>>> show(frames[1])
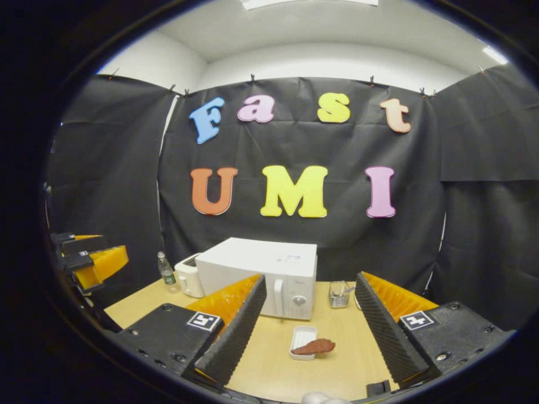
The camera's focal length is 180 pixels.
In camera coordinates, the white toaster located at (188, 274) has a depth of 59.2 centimetres.
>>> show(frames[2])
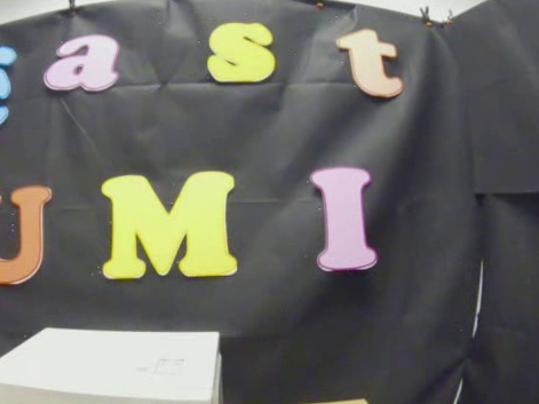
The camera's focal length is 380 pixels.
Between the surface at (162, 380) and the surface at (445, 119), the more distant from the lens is the surface at (445, 119).
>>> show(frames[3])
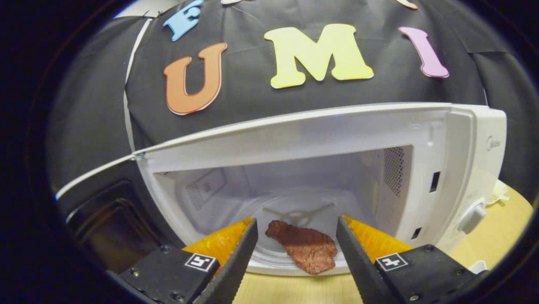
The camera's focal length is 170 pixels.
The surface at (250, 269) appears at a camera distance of 21.5 centimetres.
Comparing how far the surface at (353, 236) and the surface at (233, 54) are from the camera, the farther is the surface at (233, 54).
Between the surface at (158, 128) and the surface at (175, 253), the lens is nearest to the surface at (175, 253).
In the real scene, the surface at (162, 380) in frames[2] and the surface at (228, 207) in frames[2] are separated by 57.3 centimetres, point to point.
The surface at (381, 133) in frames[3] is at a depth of 8.7 centimetres.
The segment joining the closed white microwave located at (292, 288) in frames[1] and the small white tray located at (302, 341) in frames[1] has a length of 21.1 centimetres.
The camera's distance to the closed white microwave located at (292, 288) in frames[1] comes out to 48.1 centimetres.
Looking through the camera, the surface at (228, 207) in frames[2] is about 97.0 centimetres away.
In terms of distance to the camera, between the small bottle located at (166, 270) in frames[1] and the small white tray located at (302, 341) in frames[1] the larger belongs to the small bottle.
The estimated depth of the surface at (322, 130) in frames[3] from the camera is 9.6 centimetres.
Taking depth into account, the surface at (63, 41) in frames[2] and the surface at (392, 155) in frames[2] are 106.7 centimetres apart.
